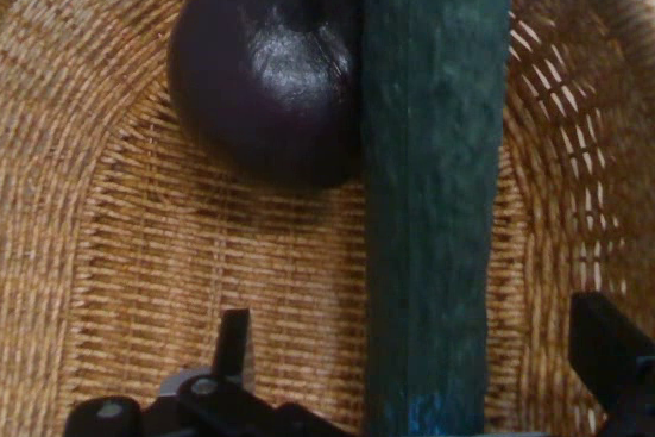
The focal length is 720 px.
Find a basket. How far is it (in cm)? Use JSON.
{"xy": [37, 274], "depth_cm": 26.8}
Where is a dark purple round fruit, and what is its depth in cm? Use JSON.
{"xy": [269, 61], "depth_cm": 20.6}
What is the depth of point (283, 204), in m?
0.267
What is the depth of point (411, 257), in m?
0.192
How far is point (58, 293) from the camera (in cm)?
26.7
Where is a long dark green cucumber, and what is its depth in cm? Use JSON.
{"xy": [428, 156], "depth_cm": 18.6}
